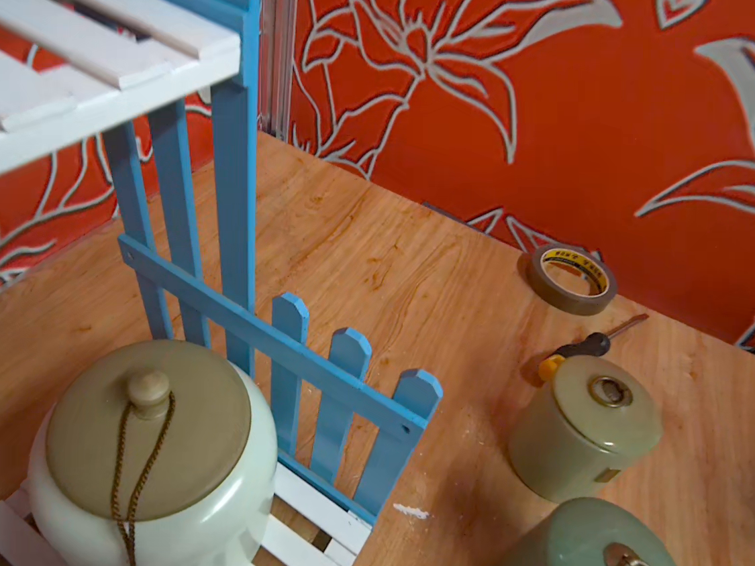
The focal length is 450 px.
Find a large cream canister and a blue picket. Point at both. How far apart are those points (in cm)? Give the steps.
Large cream canister: pixel (586, 428), depth ≈ 31.3 cm
Blue picket: pixel (287, 305), depth ≈ 23.6 cm
Difference across the image ≈ 21.3 cm
Depth difference = 31.3 - 23.6 = 7.7 cm
Straight-line distance = sqrt(difference across the image^2 + depth difference^2) = sqrt(21.3^2 + 7.7^2) = 22.6 cm
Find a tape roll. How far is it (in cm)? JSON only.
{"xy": [582, 305], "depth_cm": 50.9}
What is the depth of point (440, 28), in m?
0.551
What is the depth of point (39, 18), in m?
0.142
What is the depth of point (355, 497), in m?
0.318
